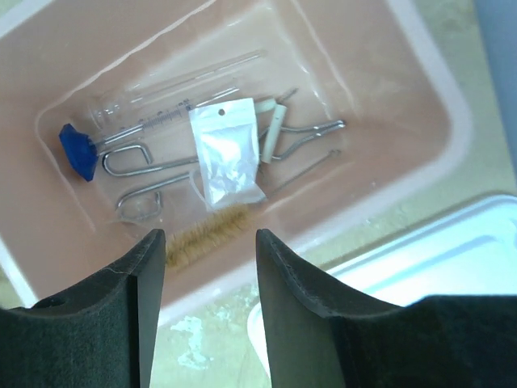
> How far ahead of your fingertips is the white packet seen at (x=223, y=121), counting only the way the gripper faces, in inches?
6.9 in along the approach axis.
